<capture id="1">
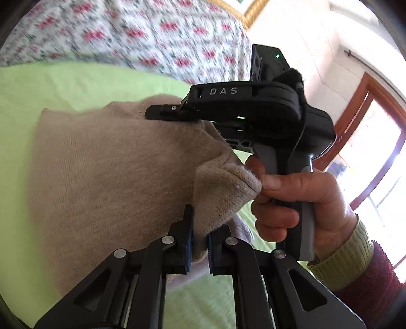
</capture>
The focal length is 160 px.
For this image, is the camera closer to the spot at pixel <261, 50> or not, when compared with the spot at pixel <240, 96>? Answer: No.
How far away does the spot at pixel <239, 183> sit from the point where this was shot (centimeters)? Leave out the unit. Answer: 8.8
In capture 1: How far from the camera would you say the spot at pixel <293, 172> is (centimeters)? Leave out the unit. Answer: 10.2
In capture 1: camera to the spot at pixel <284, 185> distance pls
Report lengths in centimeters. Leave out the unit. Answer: 9.3
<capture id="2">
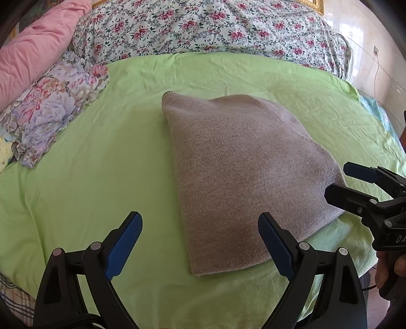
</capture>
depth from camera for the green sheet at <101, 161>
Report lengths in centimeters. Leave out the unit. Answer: 23.7
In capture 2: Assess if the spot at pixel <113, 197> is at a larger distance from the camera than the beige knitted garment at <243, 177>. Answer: Yes.
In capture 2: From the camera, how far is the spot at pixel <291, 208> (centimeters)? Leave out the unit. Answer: 13.9
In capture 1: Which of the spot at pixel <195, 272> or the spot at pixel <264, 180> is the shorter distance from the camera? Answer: spot at pixel <264, 180>
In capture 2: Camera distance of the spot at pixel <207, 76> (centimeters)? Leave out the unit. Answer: 43.9
